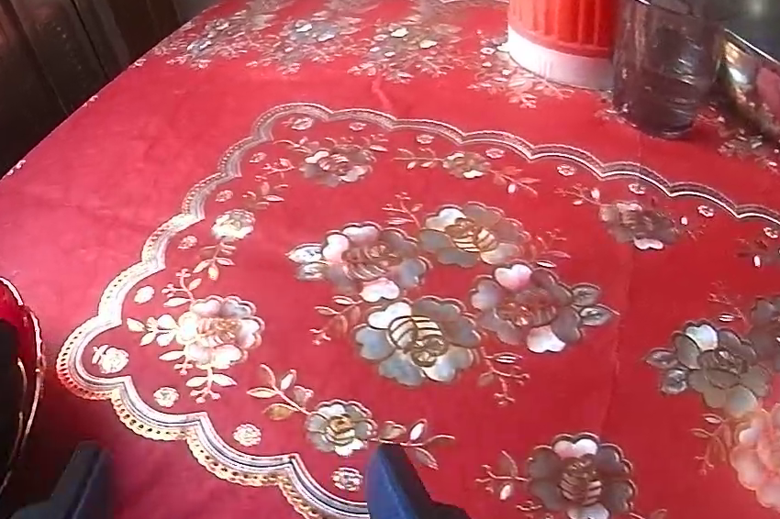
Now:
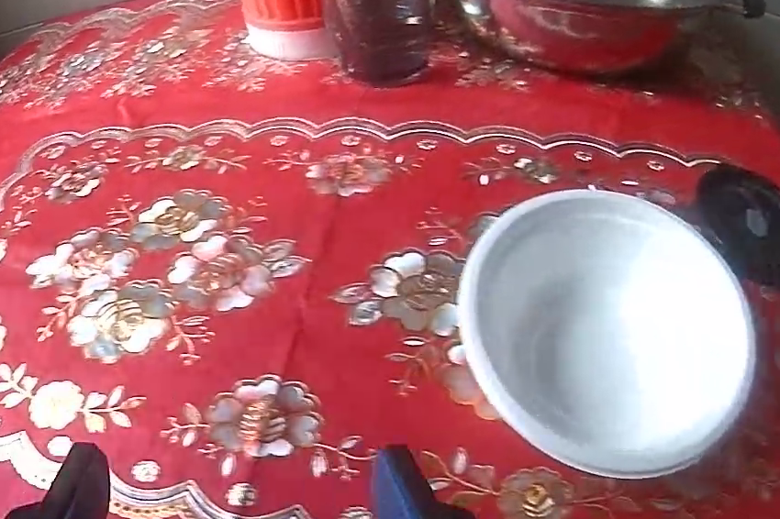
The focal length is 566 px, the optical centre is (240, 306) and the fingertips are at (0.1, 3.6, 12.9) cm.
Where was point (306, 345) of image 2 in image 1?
[621, 405]
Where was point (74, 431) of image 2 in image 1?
[363, 462]
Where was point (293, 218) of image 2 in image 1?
[595, 262]
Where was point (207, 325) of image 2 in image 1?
[521, 365]
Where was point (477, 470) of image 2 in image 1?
out of view
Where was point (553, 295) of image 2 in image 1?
out of view
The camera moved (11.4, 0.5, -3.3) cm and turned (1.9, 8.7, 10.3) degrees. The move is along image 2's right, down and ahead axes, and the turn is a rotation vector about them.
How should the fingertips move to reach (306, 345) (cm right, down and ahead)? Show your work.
Match in image 1: (621, 405)
Lens distortion: too large to triangulate
Estimated depth: about 26.9 cm
Right of the camera = (x - centre x) * depth / focal length = (306 - 240) * 26.9 / 566 = 3.1 cm
Down from the camera = (y - centre y) * depth / focal length = (345 - 306) * 26.9 / 566 = 1.9 cm
From the fingertips = (right, down, depth) - fingertips = (3.1, 1.9, 26.9) - (0.1, 3.6, 12.9) = (3.0, -1.7, 14.0) cm
Between the fingers? no
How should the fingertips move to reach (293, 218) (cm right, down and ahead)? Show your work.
Match in image 1: (595, 262)
Lens distortion: too large to triangulate
Estimated depth: about 32.5 cm
Right of the camera = (x - centre x) * depth / focal length = (293 - 240) * 32.5 / 566 = 3.0 cm
Down from the camera = (y - centre y) * depth / focal length = (218 - 306) * 32.5 / 566 = -5.1 cm
From the fingertips = (right, down, depth) - fingertips = (3.0, -5.1, 32.5) - (0.1, 3.6, 12.9) = (2.9, -8.7, 19.6) cm
Between the fingers? no
